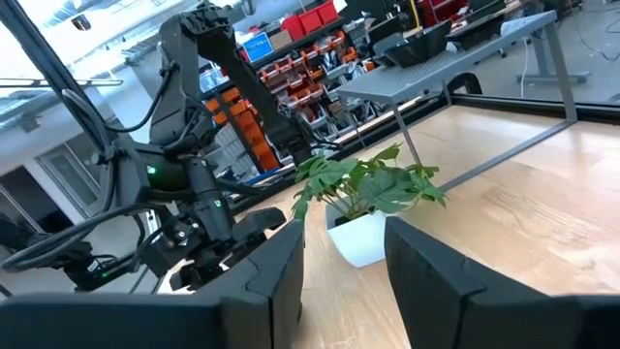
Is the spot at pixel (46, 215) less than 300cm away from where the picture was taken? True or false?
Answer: False
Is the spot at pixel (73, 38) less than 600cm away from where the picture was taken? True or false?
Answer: True
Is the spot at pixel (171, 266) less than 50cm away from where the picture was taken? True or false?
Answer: True
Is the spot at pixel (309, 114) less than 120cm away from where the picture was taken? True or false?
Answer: False
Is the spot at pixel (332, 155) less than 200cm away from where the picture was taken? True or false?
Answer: True
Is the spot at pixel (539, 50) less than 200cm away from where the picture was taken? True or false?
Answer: False
